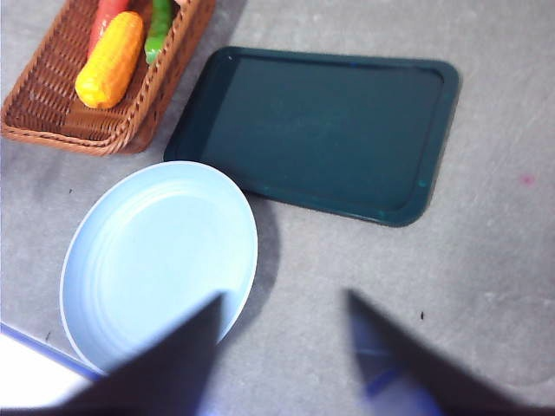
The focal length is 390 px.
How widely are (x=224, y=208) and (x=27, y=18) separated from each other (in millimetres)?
519

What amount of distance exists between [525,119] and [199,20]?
0.348 m

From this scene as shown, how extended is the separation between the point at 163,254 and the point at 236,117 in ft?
0.512

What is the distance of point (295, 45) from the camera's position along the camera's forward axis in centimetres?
41.9

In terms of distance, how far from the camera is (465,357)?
0.887 feet

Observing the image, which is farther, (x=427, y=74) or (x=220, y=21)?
(x=220, y=21)

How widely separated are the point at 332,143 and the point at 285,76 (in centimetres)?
9.9

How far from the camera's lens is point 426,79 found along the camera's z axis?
13.91 inches

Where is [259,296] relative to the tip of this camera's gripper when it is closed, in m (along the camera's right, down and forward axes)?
(-0.022, 0.047, 0.208)

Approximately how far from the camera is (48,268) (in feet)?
1.357

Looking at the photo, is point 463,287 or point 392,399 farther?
point 463,287

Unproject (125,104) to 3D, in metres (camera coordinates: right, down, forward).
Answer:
(-0.184, -0.119, 0.454)

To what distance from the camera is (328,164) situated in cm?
35.1

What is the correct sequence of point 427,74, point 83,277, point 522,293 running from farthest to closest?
1. point 83,277
2. point 427,74
3. point 522,293

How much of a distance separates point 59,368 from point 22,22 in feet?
1.789

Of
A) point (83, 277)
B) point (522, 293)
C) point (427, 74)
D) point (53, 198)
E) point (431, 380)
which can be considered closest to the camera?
point (431, 380)

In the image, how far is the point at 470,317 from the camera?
278 mm

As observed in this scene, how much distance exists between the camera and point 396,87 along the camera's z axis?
359 mm

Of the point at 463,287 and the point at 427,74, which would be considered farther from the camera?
the point at 427,74

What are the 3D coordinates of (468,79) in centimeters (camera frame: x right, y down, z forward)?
(16.2, -11.2, 34.5)

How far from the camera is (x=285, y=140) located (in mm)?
374

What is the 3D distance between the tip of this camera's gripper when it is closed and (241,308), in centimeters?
19.2

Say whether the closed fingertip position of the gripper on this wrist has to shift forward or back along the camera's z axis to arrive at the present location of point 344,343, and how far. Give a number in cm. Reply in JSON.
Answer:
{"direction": "forward", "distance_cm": 17.4}

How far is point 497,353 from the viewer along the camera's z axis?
0.871ft

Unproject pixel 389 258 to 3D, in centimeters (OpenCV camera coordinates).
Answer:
(8.3, 4.1, 30.9)

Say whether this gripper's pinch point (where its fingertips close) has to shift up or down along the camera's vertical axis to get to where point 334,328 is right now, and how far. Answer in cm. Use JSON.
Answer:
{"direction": "down", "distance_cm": 6.5}

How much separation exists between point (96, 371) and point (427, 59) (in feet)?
1.341
